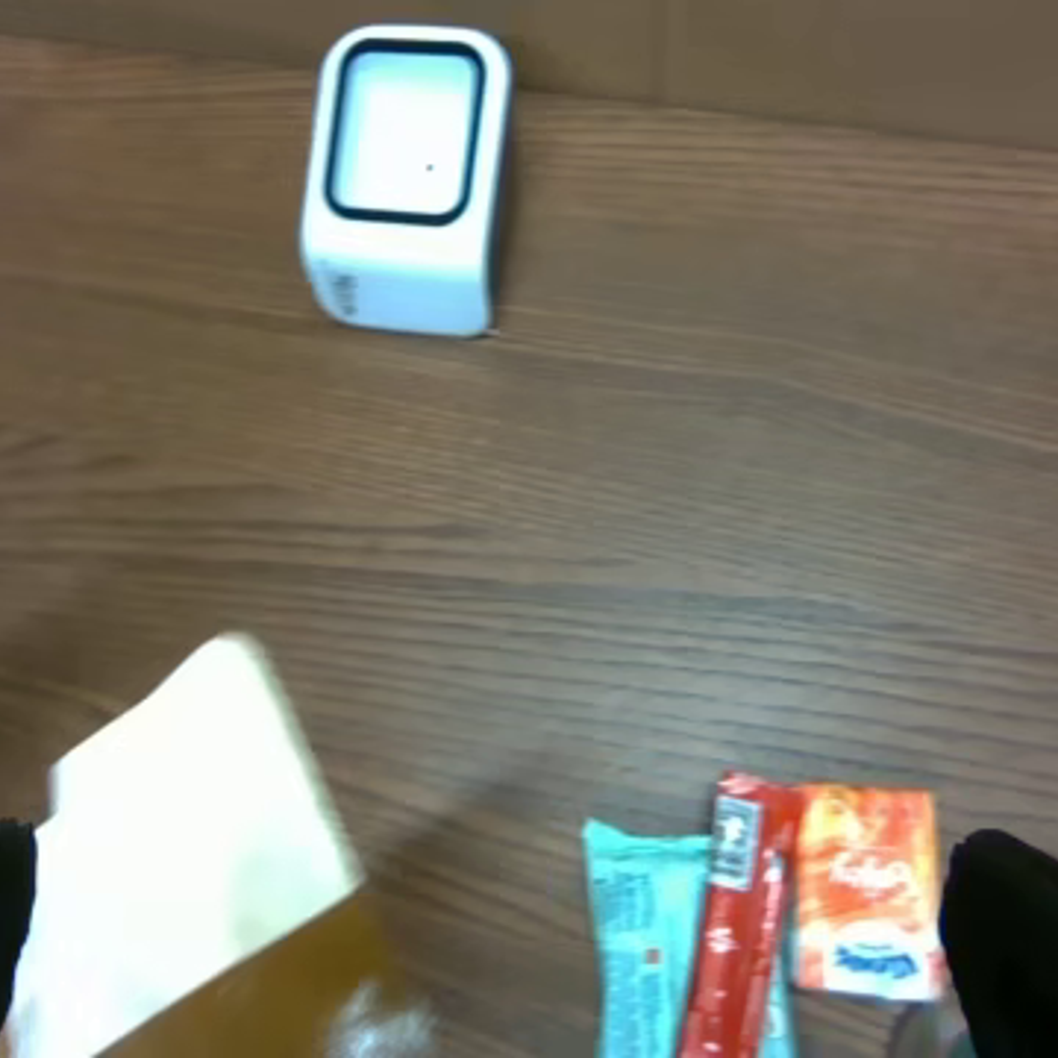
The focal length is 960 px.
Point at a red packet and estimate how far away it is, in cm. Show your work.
Position in the image: (756, 806)
Edges: (702, 914), (781, 925)
Size in the image = sqrt((781 - 702)^2 + (925 - 914)^2) = 80 px
Physical size ≈ 2.9 cm
Depth = focal length * physical size / size in the image = 960 * 2.9 / 80 = 34.8 cm
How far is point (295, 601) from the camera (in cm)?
45.3
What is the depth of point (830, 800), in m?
0.37
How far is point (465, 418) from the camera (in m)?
0.47
